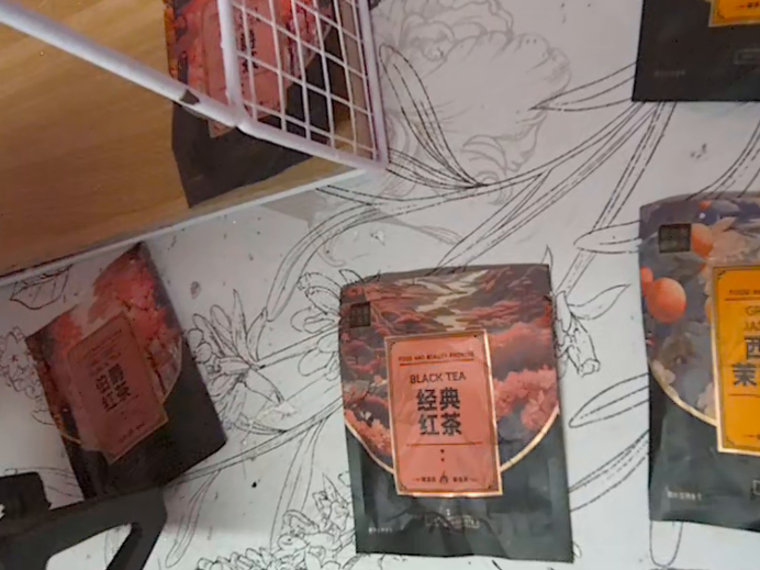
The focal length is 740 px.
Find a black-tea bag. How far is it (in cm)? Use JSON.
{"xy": [457, 410], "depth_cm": 24.8}
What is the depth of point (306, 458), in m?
0.277
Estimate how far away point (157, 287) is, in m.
0.309
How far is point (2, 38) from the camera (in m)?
0.339
